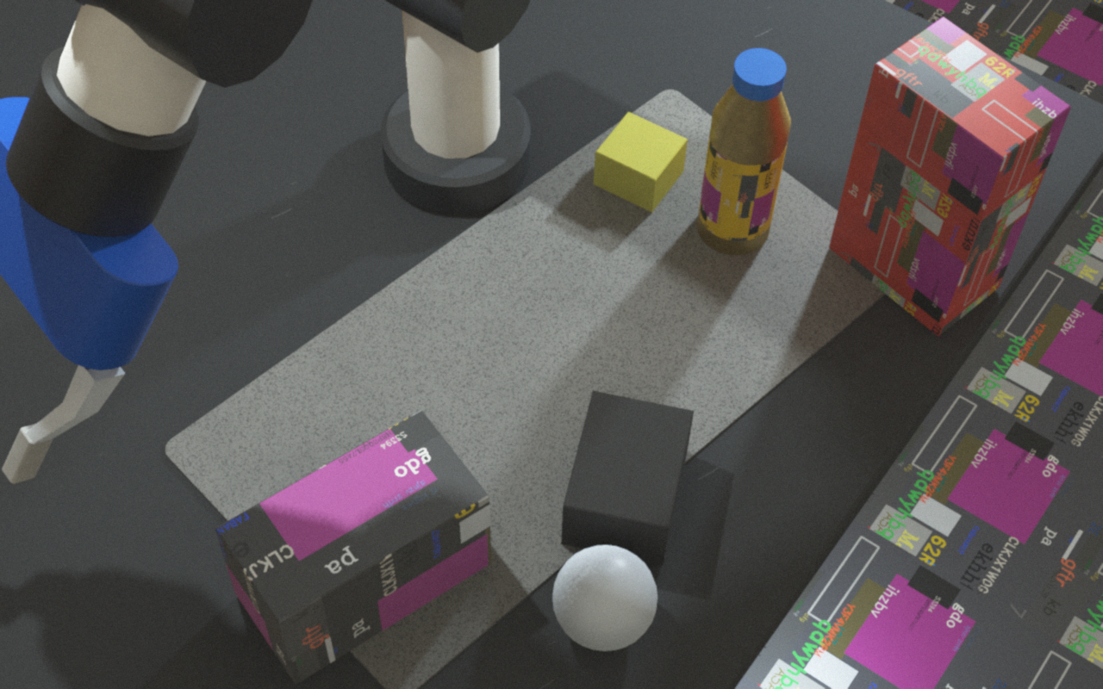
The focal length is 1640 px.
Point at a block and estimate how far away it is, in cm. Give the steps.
Pixel: (639, 161)
Opposite edges: (602, 143), (676, 179)
Apparent size = sqrt((676 - 602)^2 + (179 - 143)^2) = 82 px
Actual size ≈ 5.4 cm
Distance = focal length * actual size / apparent size = 1640 * 5.4 / 82 = 108.0 cm
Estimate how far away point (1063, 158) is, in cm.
111.3
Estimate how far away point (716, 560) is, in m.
0.934
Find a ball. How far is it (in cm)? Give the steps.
Pixel: (605, 598)
Opposite edges: (598, 650), (611, 546)
Apparent size = sqrt((611 - 598)^2 + (650 - 546)^2) = 105 px
Actual size ≈ 5.5 cm
Distance = focal length * actual size / apparent size = 1640 * 5.5 / 105 = 85.9 cm
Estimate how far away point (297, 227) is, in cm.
106.8
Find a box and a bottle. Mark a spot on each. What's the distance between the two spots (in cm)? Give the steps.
Box: pixel (944, 173), depth ≈ 93.1 cm
Bottle: pixel (744, 156), depth ≈ 98.0 cm
Gap across the image ≈ 10.8 cm
Depth gap = 98.0 - 93.1 = 4.9 cm
Distance = sqrt(gap across the image^2 + depth gap^2) = sqrt(10.8^2 + 4.9^2) = 11.9 cm
